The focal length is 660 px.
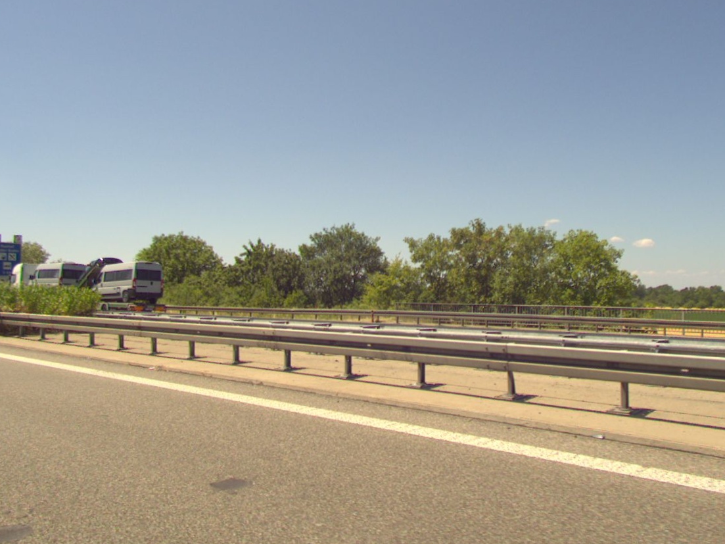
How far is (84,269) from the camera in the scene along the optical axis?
45.5 metres

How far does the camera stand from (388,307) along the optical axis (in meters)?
41.0

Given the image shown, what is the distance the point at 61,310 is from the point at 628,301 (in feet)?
85.1

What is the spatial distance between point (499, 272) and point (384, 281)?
8.74m

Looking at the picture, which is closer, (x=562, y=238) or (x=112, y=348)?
(x=112, y=348)

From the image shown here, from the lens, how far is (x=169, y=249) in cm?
6328

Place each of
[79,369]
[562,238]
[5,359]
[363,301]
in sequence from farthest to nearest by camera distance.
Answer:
[363,301], [562,238], [5,359], [79,369]

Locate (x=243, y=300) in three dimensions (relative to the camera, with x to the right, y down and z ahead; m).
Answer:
(-8.70, 2.08, 48.21)

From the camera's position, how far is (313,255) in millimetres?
48458

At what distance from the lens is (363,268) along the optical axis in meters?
47.3

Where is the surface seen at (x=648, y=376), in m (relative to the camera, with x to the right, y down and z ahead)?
(2.74, 0.97, 6.24)

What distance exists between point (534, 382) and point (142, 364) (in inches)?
272

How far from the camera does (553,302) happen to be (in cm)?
3220

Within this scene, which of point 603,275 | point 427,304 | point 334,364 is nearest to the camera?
point 334,364

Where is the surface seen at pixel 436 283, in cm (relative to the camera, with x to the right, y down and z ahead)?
(446, 65, 3904)

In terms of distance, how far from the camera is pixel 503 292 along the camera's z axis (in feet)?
109

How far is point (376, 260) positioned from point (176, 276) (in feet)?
49.8

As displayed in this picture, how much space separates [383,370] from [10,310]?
12794mm

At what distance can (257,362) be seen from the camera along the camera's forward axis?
37.6 ft

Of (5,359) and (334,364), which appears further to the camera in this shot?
(5,359)

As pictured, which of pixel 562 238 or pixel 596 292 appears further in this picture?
pixel 562 238

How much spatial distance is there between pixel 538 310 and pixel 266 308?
23185 millimetres

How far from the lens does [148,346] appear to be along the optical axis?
14927 mm
